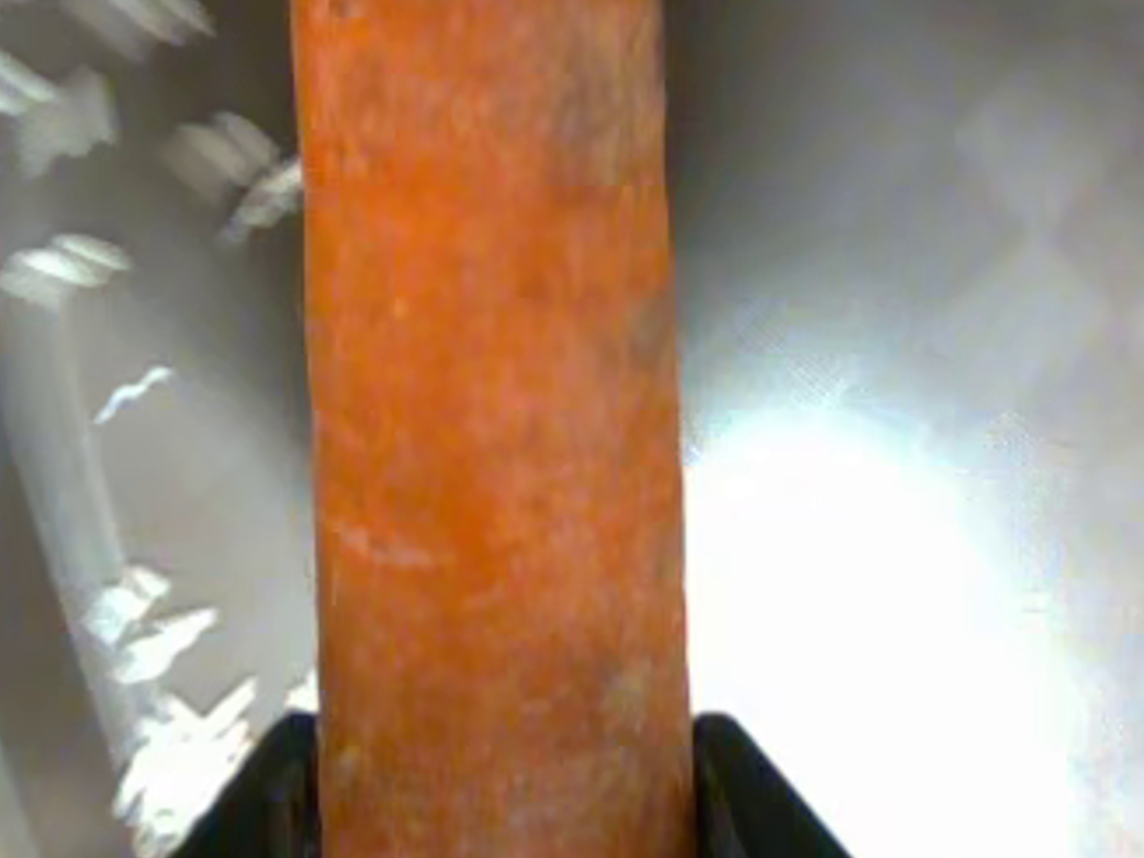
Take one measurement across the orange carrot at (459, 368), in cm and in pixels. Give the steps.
Actual size: about 2.5 cm
Edges: (312, 374), (672, 360)
Apparent size = sqrt((672 - 312)^2 + (374 - 360)^2) = 360 px
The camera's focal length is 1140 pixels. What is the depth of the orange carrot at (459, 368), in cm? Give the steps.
Distance from the camera = focal length * actual size / apparent size = 1140 * 2.5 / 360 = 7.9 cm
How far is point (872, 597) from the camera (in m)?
0.118
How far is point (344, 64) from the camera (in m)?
0.074
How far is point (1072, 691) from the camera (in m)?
0.123
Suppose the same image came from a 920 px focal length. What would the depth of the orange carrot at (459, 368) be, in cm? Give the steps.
Distance from the camera = focal length * actual size / apparent size = 920 * 2.5 / 360 = 6.4 cm
